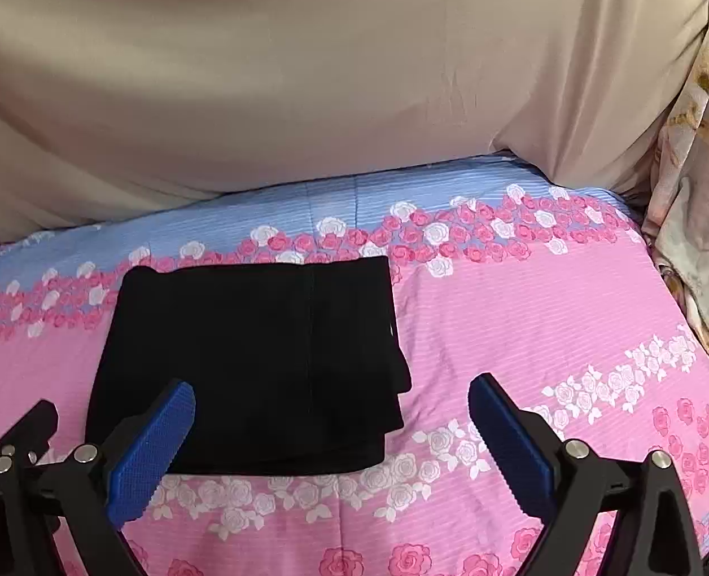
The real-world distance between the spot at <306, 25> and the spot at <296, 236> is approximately 26.2 centimetres.
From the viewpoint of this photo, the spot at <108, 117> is 26.3 centimetres away.
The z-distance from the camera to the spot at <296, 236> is 44.3 centimetres.
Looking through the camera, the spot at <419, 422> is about 28.9 centimetres away.
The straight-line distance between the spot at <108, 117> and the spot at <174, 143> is 8.5 centimetres.
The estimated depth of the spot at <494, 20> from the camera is 26.0 centimetres.
